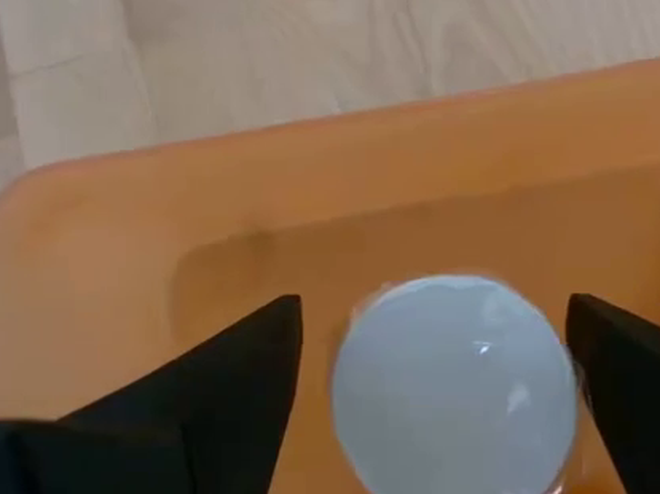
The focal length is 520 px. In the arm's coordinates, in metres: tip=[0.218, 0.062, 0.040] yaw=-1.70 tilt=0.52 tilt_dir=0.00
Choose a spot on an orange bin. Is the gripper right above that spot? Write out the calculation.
Orange bin: at (112, 207)
Going straight down, the gripper lands at: (434, 311)
Offset right in the image ≈ -0.105 m
Offset up in the image ≈ 0.032 m
Image right, in the arm's axes = (cos(yaw), sin(yaw)) = (cos(-1.70), sin(-1.70)) = (-0.129, -0.992)
Image up, in the arm's axes = (-sin(yaw), cos(yaw)) = (0.992, -0.129)
Move = offset right × image right + offset up × image up = -0.105 × (-0.129, -0.992) + 0.032 × (0.992, -0.129) = (0.045, 0.100) m
Goal = tip + move = (0.218, 0.062) + (0.045, 0.100) = (0.263, 0.162) m
Distance to move = √(0.045² + 0.100²) = 0.110 m
Lined up (within 0.02 m)? 0.110 ≥ 0.02, so no
